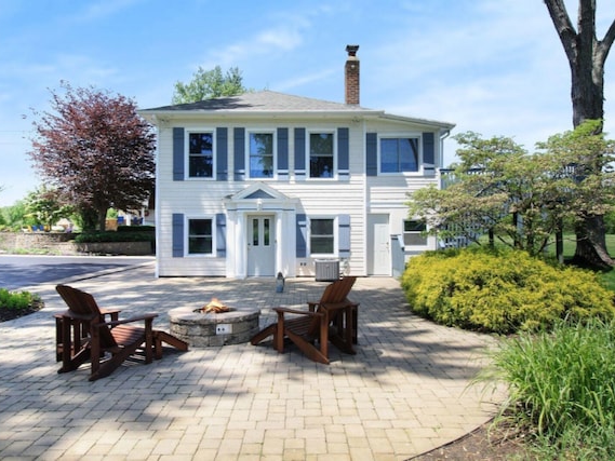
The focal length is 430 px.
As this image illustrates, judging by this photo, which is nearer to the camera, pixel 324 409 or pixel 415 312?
pixel 324 409

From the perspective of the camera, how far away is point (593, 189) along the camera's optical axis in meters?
7.60

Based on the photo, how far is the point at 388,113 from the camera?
1440 cm

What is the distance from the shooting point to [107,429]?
3.44 meters

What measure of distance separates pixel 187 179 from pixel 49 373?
34.1 feet

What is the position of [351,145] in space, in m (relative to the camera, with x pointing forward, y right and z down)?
(14.77, 1.52, -2.93)

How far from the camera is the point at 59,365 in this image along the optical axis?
16.9 ft

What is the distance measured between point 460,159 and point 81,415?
26.3 feet

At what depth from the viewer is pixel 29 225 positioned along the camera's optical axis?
105 feet

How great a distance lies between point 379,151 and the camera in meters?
14.9

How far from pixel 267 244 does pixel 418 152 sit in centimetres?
612

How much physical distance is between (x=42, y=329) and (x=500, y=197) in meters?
8.27

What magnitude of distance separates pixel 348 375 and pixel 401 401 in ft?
2.83

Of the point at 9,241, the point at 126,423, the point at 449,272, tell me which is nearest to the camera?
the point at 126,423

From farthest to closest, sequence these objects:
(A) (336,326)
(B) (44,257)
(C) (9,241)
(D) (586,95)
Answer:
1. (C) (9,241)
2. (B) (44,257)
3. (D) (586,95)
4. (A) (336,326)

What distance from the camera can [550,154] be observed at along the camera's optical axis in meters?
7.78

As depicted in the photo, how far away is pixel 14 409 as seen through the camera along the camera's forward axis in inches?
151

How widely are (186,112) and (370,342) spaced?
10.8 m

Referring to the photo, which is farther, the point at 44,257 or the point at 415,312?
the point at 44,257

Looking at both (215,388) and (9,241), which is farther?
(9,241)

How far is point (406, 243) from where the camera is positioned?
48.8 ft

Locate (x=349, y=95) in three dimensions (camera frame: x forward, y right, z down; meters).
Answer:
(15.63, 1.53, -4.91)

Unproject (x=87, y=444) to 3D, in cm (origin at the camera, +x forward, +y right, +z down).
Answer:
(319, -166, 161)
